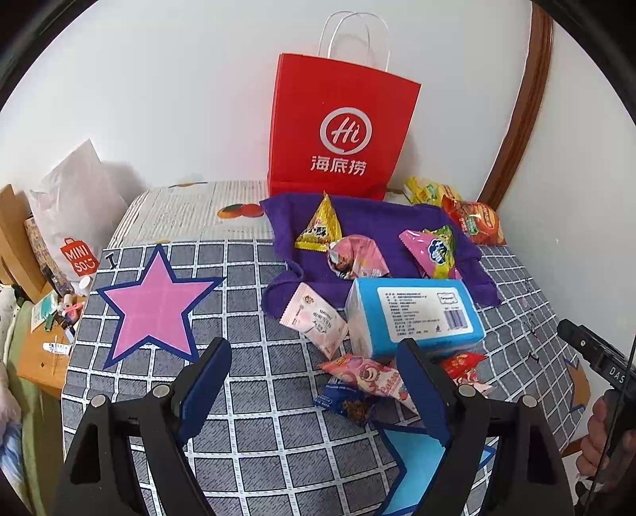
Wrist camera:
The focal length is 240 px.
Q: Does the pale pink sachet fit in 2.3 cm of space side to side?
A: No
B: Yes
A: A
